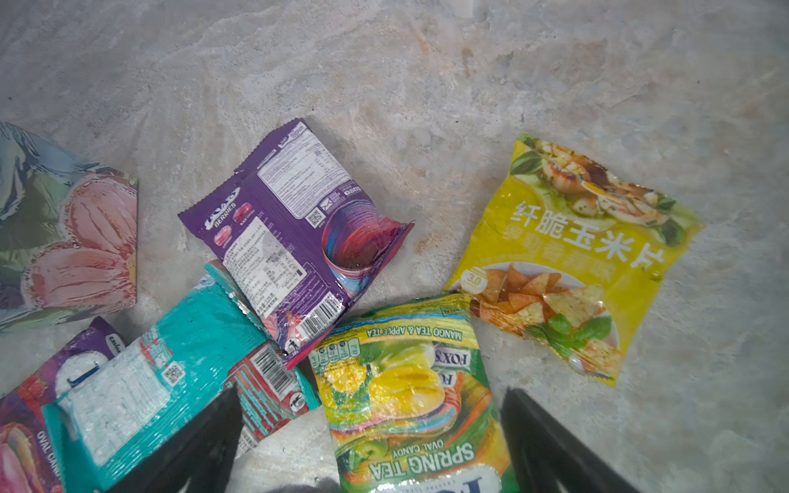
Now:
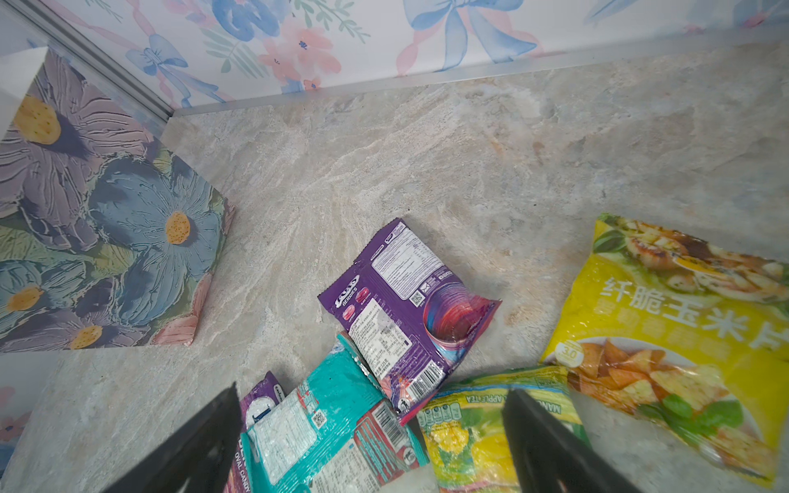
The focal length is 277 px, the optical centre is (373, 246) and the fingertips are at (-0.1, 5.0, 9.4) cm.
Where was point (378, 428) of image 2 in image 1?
[258, 375]
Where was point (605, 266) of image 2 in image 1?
[519, 190]
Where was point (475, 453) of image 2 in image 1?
[372, 390]
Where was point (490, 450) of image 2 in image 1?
[389, 384]
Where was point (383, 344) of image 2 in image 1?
[269, 275]
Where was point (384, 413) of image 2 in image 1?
[268, 358]
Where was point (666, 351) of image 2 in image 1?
[562, 273]
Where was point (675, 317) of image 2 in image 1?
[574, 241]
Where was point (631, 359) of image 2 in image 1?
[531, 283]
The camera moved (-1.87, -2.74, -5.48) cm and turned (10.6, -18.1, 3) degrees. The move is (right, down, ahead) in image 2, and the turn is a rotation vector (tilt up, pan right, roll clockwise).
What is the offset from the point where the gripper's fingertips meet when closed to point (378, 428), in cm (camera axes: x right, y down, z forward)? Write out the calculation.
In image 1: (258, 375)
Lens distortion: small
With the camera's turn undone = (258, 375) rotated by (-10.6, 18.1, -3) degrees = (353, 435)
Disparity in x = 353 − 378 = -25 px
Pixels from centre = 353 − 373 = -20 px
Depth = (focal length × move right − pixels from centre × move ahead) ÷ disparity = (277 × (-1.87) − (-20) × (-5.48)) ÷ (-25) = (-517.99 − 109.6) ÷ (-25) = -627.59 ÷ (-25) = 25.1 cm
Right of the camera ≈ 0.5 cm
Down from the camera ≈ 15.4 cm
From the fingertips = (right, down, depth) − fingertips = (0.5, 15.4, 25.1) − (-0.1, 5.0, 9.4) = (0.6, 10.4, 15.7) cm
Between the fingers? no
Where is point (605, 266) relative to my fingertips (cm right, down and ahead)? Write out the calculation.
In image 1: (519, 190)
Lens distortion: small
With the camera's turn undone = (519, 190) rotated by (-10.6, 18.1, -3) degrees = (649, 223)
Disparity in x = 649 − 605 = 44 px
Pixels from centre = 649 − 373 = 276 px
Depth = (focal length × move right − pixels from centre × move ahead) ÷ disparity = (277 × (-1.87) − 276 × (-5.48)) ÷ 44 = (-517.99 − (-1512.48)) ÷ 44 = 994.49 ÷ 44 = 22.6 cm
Right of the camera = (x − centre x) × depth ÷ focal length = (605 − 373) × 22.6 ÷ 277 = 18.9 cm
Down from the camera = (y − centre y) × depth ÷ focal length = (266 − 246) × 22.6 ÷ 277 = 1.6 cm
From the fingertips = (right, down, depth) − fingertips = (18.9, 1.6, 22.6) − (-0.1, 5.0, 9.4) = (19.0, -3.4, 13.2) cm
Between the fingers? no
